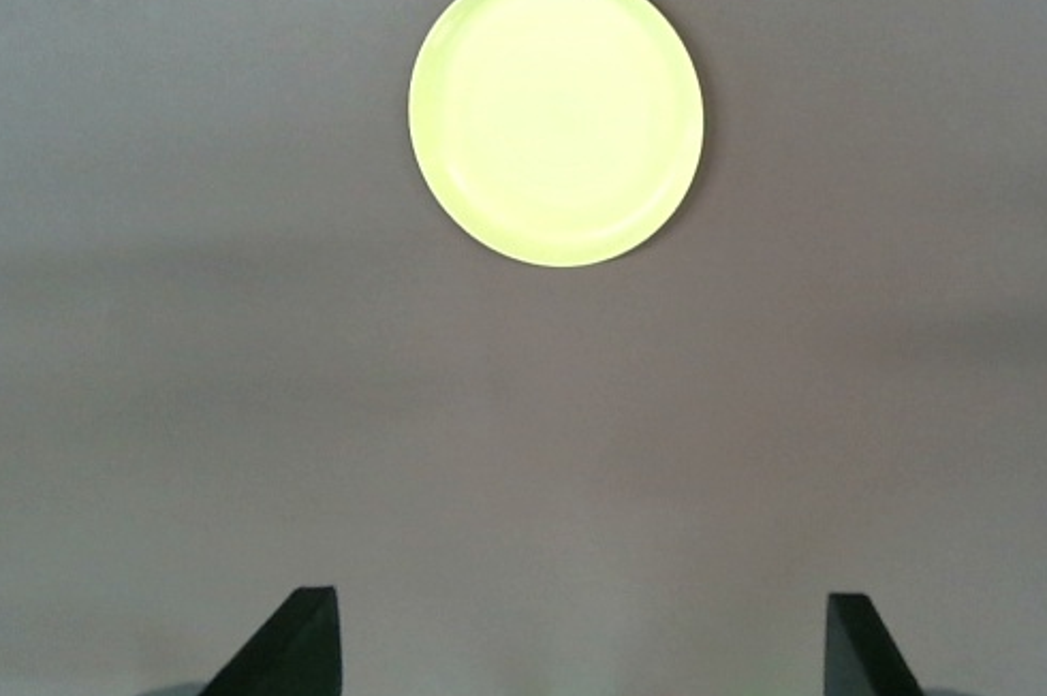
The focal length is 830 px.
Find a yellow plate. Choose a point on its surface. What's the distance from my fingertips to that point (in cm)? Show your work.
Where the fingertips would meet: pixel (592, 613), depth ≈ 16.4 cm
Yellow plate: pixel (552, 95), depth ≈ 52.2 cm
Ahead = object depth - fingertip depth = 52.2 - 16.4 = 35.8 cm
Right of the fingertips ≈ -4.9 cm
Down from the fingertips ≈ -19.8 cm
Straight-line distance = √(ahead² + right² + down²) = √(35.8² + (-4.9)² + (-19.8)²) = 41.2 cm
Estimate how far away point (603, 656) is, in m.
0.670
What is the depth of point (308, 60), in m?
0.530
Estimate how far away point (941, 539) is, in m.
0.606
